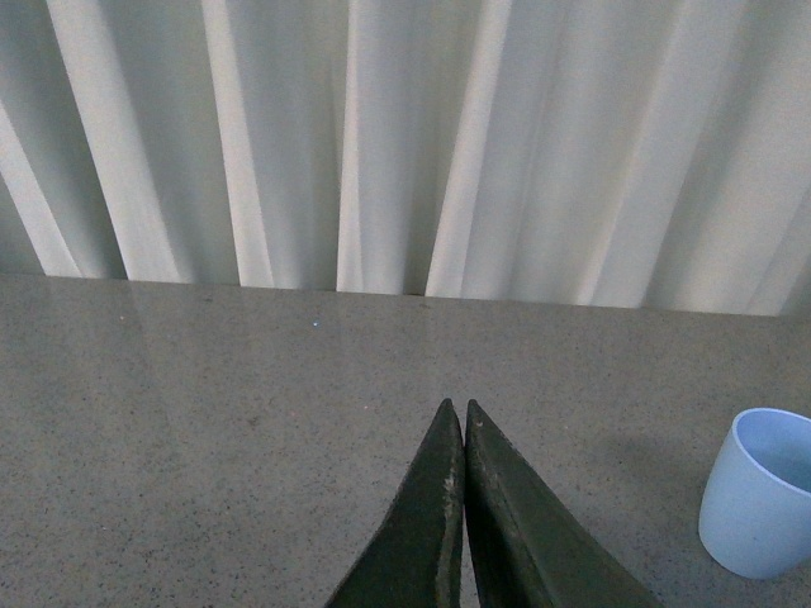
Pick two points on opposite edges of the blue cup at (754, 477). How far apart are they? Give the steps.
True span ≈ 11.4 cm
Edges: (754, 408), (754, 578)
Span in the image = 578 − 408 = 170 px
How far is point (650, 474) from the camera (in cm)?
42.1
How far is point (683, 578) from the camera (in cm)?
34.5
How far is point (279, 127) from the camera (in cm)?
56.3
